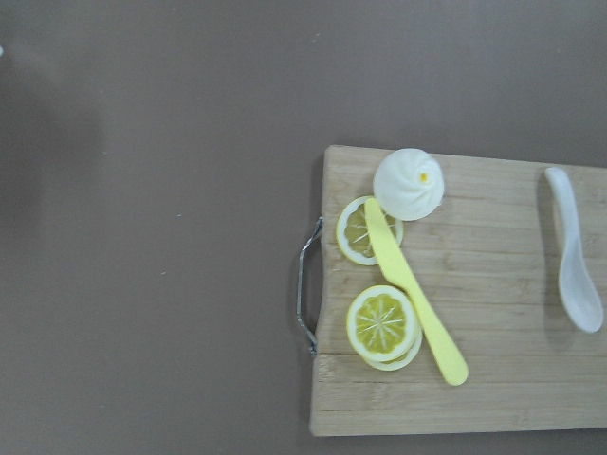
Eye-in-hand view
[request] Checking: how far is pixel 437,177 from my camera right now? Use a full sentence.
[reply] The camera is separated from pixel 437,177 by 13.9 inches.
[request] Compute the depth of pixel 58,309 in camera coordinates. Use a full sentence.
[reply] Along the camera's viewing axis, pixel 58,309 is 13.4 inches out.
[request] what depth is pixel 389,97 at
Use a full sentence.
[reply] Along the camera's viewing axis, pixel 389,97 is 16.1 inches out.
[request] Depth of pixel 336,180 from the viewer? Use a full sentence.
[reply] Measured from the camera, pixel 336,180 is 14.8 inches away.
